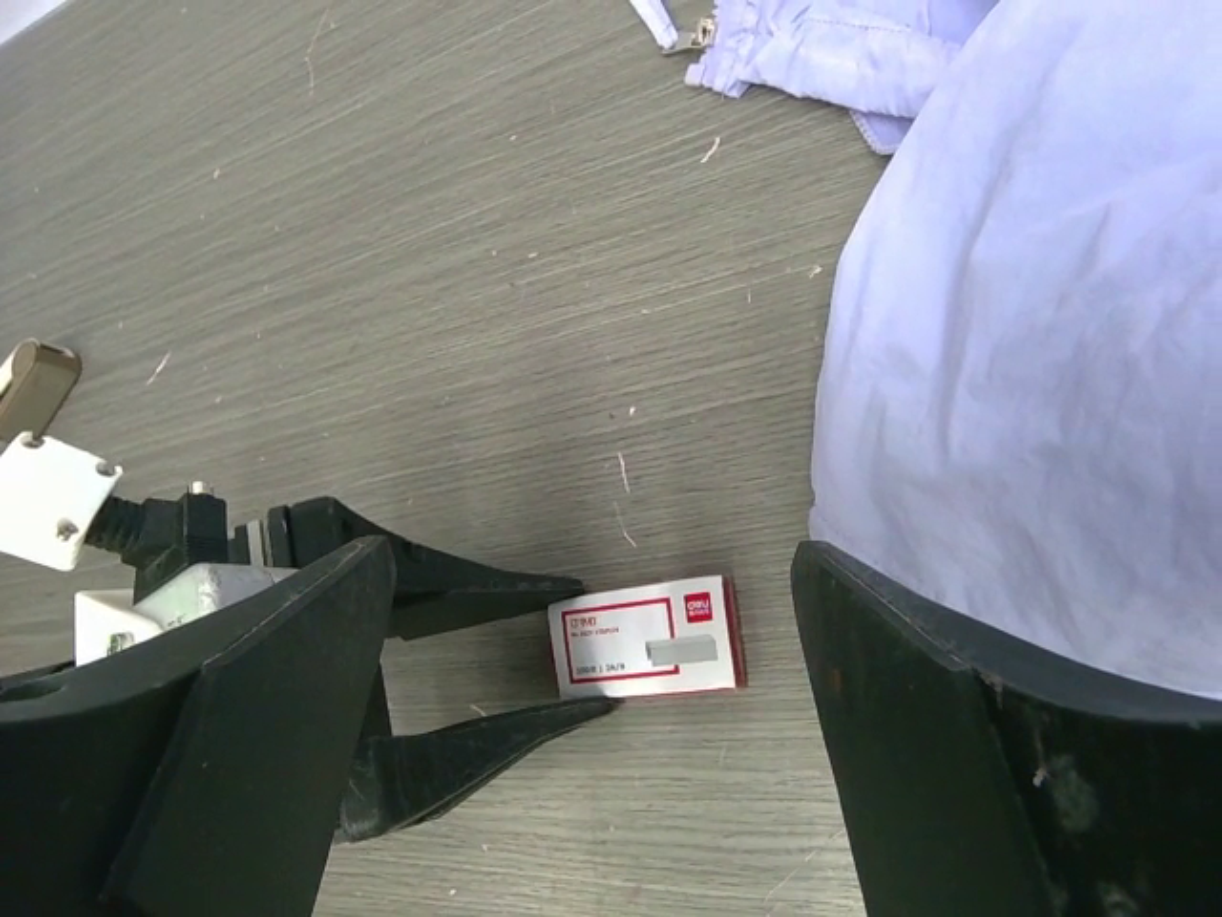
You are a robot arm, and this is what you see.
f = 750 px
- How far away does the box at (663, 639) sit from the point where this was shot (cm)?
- About 26.4 centimeters.
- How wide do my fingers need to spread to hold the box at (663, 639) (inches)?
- Looks like 1.5 inches.
